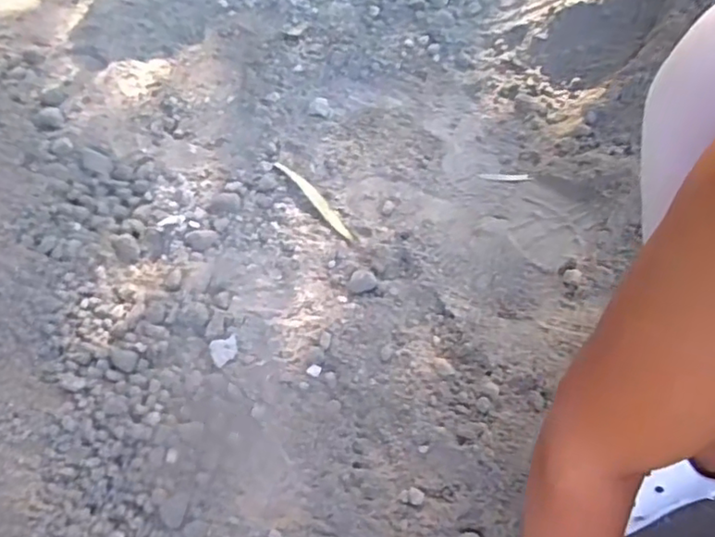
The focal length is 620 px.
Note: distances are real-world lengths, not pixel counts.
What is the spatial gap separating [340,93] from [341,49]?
0.277ft

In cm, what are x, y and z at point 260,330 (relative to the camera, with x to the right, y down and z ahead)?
(-11.2, 7.2, 72.4)

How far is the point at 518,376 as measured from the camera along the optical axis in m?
0.659

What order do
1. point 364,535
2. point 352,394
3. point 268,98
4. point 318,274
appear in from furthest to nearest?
1. point 268,98
2. point 318,274
3. point 352,394
4. point 364,535

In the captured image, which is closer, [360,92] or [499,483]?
[499,483]

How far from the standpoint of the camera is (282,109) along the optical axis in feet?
2.978

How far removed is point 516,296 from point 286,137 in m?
0.395

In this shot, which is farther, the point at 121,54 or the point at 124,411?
the point at 121,54

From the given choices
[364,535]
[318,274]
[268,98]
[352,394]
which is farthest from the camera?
[268,98]

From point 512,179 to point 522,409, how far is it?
32.9 centimetres

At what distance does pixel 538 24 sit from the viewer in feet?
3.095

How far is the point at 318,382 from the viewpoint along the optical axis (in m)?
0.679

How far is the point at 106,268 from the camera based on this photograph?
2.474 ft

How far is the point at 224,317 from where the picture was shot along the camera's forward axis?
0.734 metres

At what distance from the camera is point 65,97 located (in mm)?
928

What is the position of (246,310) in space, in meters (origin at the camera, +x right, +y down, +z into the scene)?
(-0.131, 0.050, 0.742)

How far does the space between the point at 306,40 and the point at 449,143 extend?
302 millimetres

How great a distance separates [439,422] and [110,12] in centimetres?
88.3

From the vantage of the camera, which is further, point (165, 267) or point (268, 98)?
point (268, 98)

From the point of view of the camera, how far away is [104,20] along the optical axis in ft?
3.467

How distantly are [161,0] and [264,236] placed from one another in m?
0.557

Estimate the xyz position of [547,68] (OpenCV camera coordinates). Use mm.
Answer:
(287, -303, 925)

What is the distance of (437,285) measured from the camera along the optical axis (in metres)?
0.734
